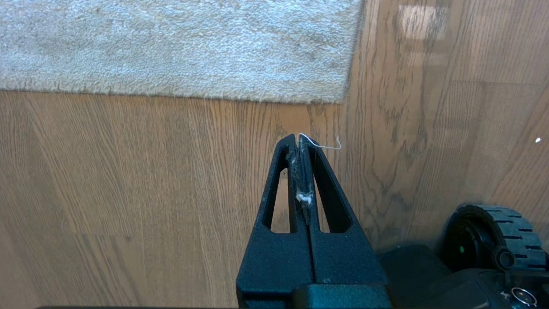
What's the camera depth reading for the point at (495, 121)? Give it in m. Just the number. 0.436
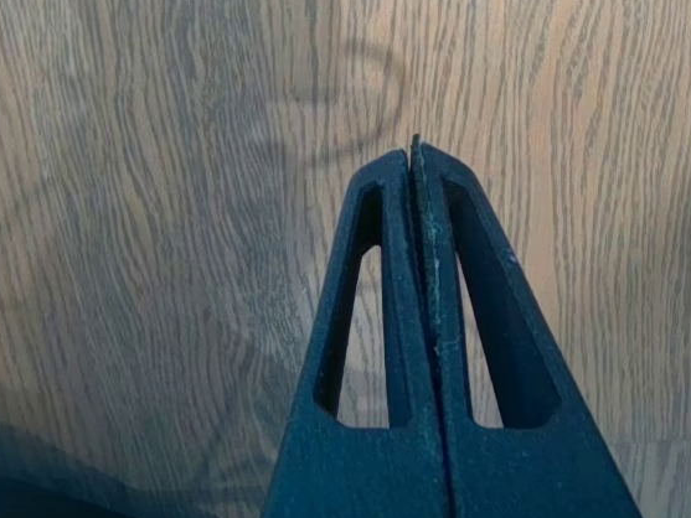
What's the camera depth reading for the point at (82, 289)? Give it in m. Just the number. 0.462
